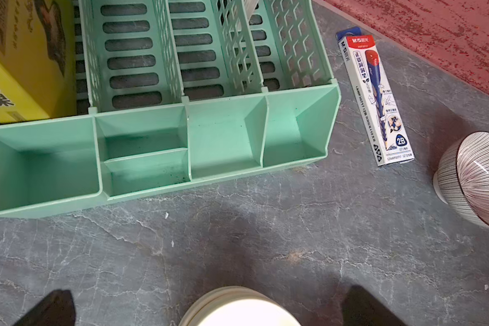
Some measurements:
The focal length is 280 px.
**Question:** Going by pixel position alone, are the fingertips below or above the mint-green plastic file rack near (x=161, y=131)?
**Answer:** Below

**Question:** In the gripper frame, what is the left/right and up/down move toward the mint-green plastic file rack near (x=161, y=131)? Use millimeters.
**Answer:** Left by 49 millimeters, down by 39 millimeters

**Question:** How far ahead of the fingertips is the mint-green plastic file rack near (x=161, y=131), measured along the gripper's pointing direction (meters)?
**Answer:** 0.212 meters

